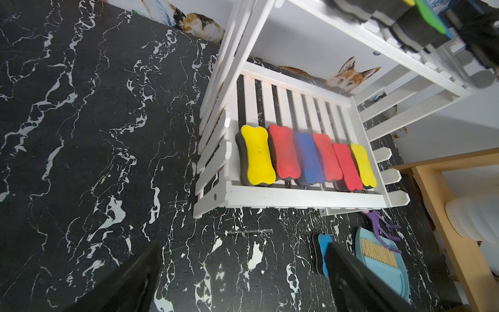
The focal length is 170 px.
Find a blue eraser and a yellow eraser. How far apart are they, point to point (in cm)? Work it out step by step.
Blue eraser: pixel (312, 176), depth ~ 22.8 cm
Yellow eraser: pixel (368, 178), depth ~ 27.8 cm
Difference in the image plane ~ 10.9 cm
Depth difference = 27.8 - 22.8 = 5.0 cm
Distance = sqrt(difference in the image plane**2 + depth difference**2) = sqrt(10.9**2 + 5.0**2) = 12.0 cm
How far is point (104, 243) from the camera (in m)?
0.237
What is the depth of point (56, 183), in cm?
24.0
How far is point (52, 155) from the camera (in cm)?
25.0
